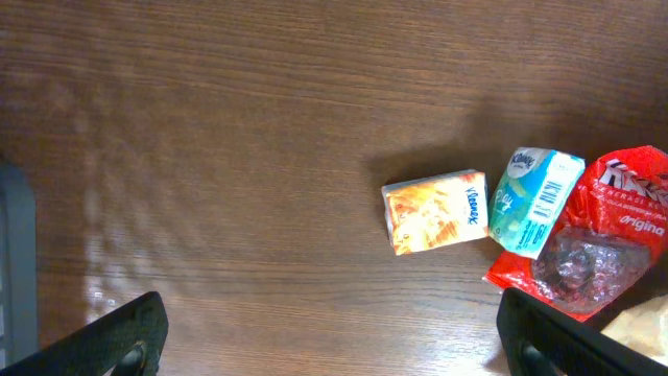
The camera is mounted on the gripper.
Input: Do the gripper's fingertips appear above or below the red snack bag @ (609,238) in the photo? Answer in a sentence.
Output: In the photo, the gripper's fingertips are below the red snack bag @ (609,238).
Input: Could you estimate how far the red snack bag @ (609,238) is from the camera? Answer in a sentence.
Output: That's 25.4 centimeters.
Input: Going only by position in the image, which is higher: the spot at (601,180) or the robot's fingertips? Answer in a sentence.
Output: The spot at (601,180) is higher in the image.
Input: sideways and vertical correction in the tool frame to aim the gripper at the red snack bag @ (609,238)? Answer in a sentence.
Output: Shift 20.8 centimeters right and 7.3 centimeters down.
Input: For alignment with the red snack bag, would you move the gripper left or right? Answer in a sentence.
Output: Pretty sure it's right.
